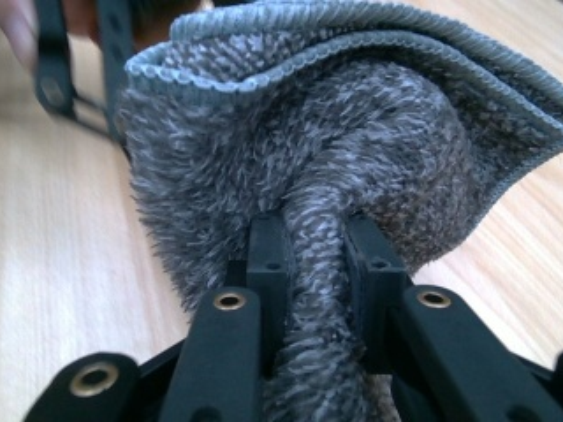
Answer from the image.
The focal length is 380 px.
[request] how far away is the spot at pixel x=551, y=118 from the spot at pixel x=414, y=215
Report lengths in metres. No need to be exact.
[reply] Around 0.04 m
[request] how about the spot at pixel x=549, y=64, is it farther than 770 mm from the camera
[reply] Nope
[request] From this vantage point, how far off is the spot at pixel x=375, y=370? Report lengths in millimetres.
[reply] Around 76 mm
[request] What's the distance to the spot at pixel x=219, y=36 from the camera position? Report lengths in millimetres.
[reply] Around 77 mm
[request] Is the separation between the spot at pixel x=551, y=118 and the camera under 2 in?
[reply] Nope
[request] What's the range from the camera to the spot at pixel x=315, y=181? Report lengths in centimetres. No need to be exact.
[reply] Around 9 cm
